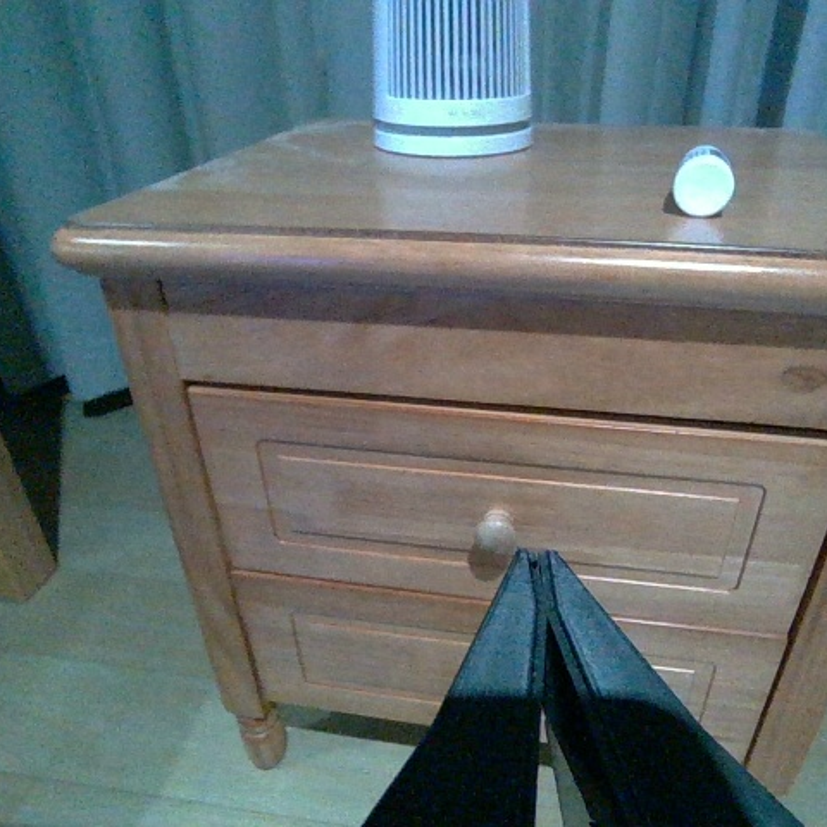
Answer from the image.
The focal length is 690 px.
> How far is the medicine bottle at pixel <703, 181> from the end effector fingertips, in cm? Tell me briefly.
31.3 cm in a straight line.
